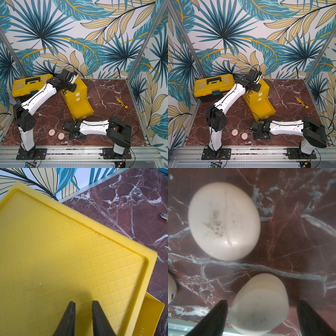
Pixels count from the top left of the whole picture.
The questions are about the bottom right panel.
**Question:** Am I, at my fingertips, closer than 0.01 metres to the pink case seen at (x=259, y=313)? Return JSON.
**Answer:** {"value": false}

